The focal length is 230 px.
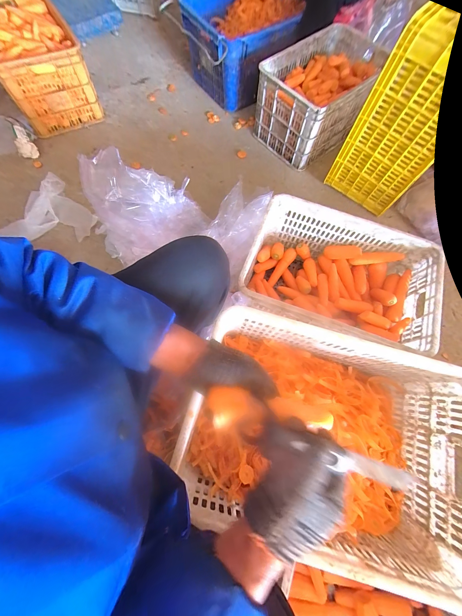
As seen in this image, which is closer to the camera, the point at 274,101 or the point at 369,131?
the point at 369,131

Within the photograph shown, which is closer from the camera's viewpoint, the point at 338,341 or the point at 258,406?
the point at 258,406

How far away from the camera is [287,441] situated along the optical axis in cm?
26.2

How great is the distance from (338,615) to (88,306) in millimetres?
951

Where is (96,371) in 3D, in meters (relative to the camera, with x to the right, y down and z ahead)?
(-0.143, 0.067, 0.244)

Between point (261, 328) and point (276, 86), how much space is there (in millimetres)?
954

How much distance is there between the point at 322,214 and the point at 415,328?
0.424 metres

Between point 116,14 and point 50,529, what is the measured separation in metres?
2.097

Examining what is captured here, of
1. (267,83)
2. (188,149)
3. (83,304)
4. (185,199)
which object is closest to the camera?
(83,304)

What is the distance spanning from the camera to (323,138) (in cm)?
101.3

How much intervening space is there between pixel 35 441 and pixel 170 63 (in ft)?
5.746

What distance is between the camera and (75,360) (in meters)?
0.230

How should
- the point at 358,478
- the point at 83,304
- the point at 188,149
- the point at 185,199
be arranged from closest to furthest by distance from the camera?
the point at 83,304, the point at 358,478, the point at 185,199, the point at 188,149

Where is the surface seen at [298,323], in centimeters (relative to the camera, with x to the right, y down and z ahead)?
(15.3, 3.6, 51.8)

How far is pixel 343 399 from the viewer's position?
646 millimetres

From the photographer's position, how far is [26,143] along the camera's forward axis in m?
1.045

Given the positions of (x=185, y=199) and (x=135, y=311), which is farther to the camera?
(x=185, y=199)

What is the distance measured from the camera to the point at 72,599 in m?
0.159

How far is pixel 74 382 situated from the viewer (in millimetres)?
212

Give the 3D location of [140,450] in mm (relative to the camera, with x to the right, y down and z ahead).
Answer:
(-112, 176, 284)

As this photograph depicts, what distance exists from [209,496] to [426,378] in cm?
62.3

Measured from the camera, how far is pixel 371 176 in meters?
0.920

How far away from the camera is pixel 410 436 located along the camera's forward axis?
64.0cm
